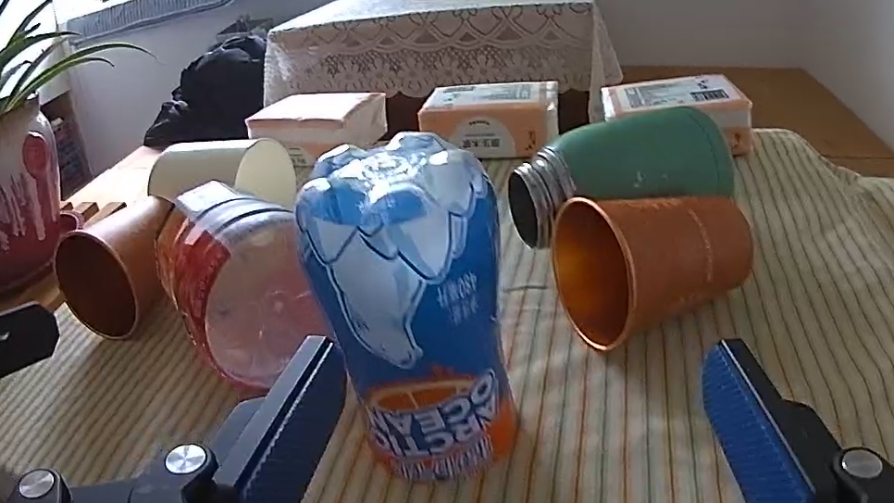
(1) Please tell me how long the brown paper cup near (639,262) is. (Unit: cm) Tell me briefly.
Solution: around 10.1 centimeters
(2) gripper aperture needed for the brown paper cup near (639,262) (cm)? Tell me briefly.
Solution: 5.7 centimeters or so.
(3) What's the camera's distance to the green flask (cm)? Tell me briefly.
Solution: I'd estimate 30.9 centimeters.
